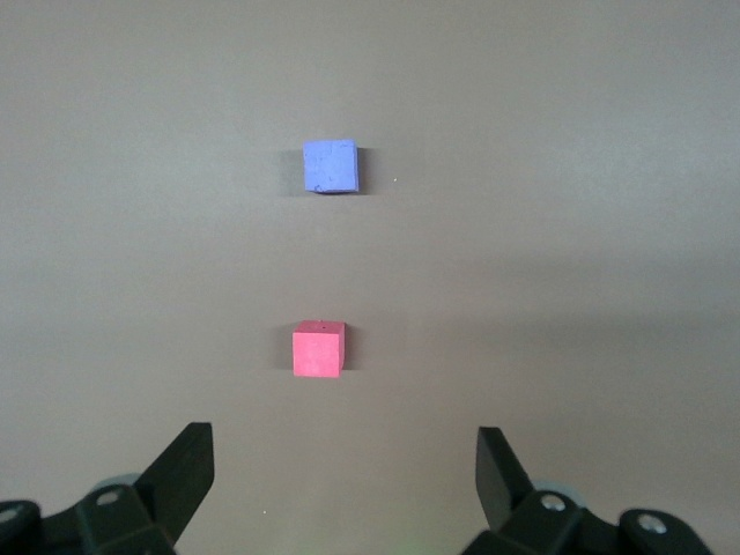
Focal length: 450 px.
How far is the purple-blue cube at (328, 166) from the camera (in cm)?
54.3
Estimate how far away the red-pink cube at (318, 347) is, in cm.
61.1
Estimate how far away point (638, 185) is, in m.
0.581
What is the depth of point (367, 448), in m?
0.654
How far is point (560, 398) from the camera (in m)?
0.629
